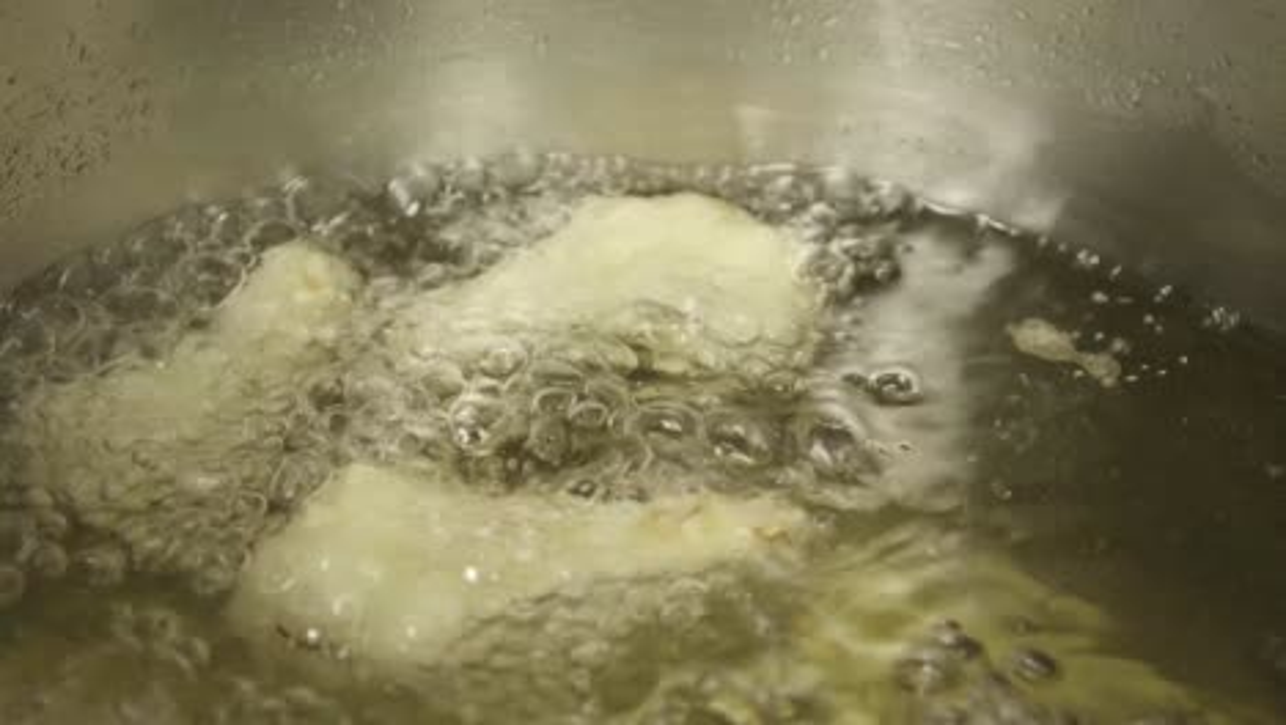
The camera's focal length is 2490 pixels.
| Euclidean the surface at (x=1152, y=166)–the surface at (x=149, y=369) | 18 centimetres |
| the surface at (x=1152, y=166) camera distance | 44 centimetres |
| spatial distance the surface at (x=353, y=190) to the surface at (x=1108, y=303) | 14 centimetres |
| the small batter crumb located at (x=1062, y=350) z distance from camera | 43 centimetres |
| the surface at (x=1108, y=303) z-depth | 44 centimetres |
